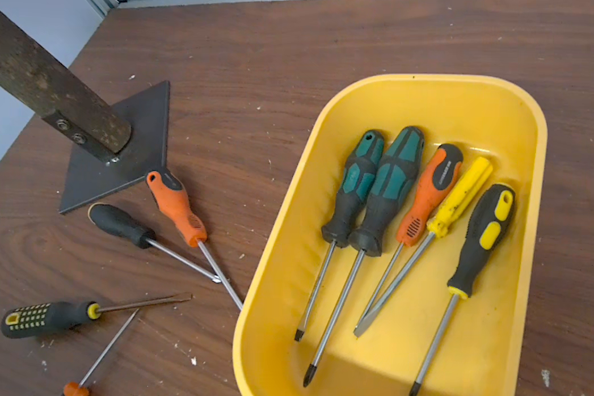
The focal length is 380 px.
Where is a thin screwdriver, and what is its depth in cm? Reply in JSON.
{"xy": [494, 213], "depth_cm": 27.2}
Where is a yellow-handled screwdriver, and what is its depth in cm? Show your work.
Pixel: (471, 182)
Edge pixels: (366, 329), (487, 158)
Apparent span = √((487 − 366)² + (329 − 158)²) = 209 px
Actual span ≈ 15.3 cm
Distance = focal length × actual span / apparent span = 380 × 15.3 / 209 = 27.8 cm
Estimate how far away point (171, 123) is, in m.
0.487
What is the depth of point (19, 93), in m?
0.377
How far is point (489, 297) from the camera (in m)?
0.271
